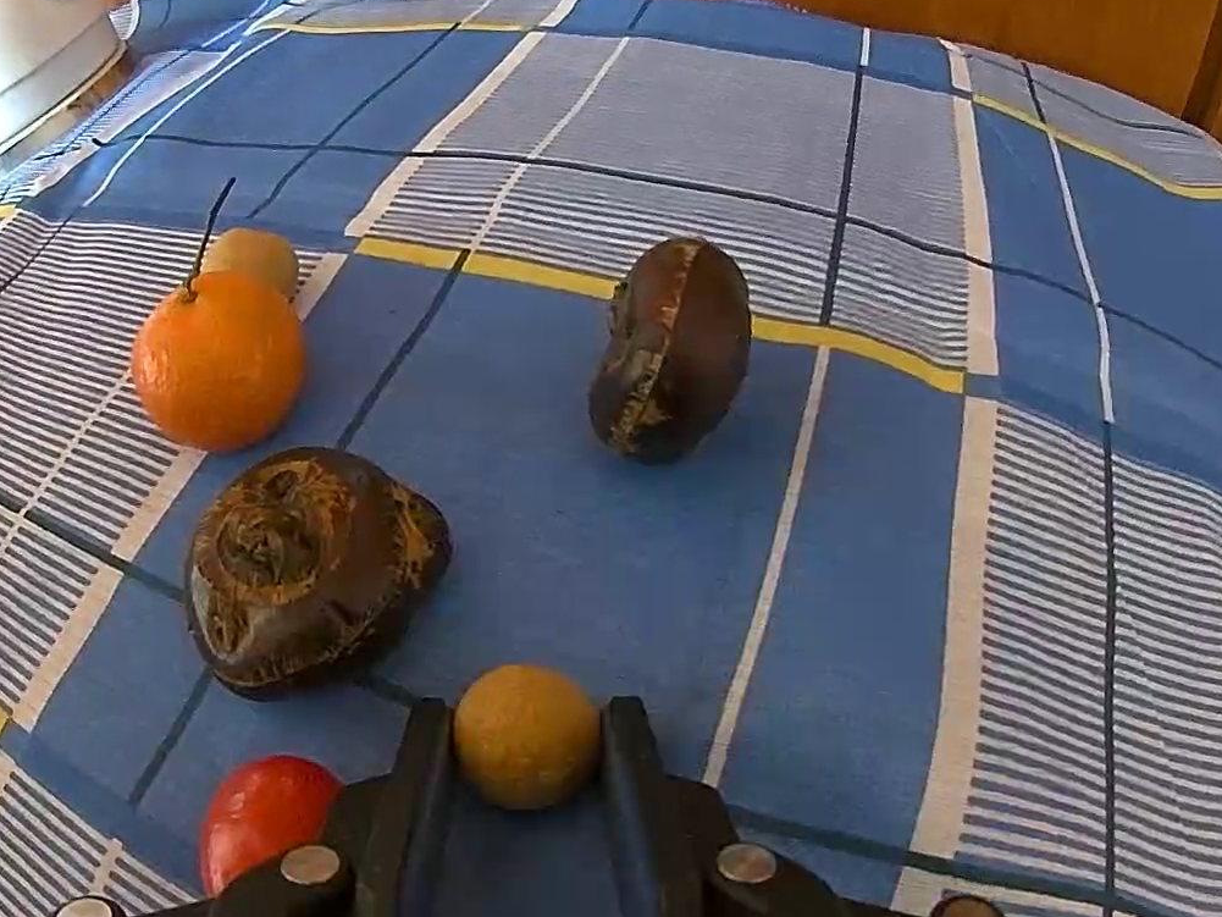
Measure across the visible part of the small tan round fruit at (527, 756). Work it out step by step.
Physical size: about 2.3 cm
Endpoints: (527, 664), (527, 812)
Size in pixels = 812 - 664 = 148 px
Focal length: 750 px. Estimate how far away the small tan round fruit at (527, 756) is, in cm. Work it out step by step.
Depth = focal length * physical size / size in pixels = 750 * 2.3 / 148 = 11.7 cm
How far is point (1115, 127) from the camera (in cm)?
20.6
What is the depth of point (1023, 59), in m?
0.251
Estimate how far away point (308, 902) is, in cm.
7.0
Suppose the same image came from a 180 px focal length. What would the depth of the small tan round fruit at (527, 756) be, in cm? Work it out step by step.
Depth = focal length * physical size / size in pixels = 180 * 2.3 / 148 = 2.8 cm
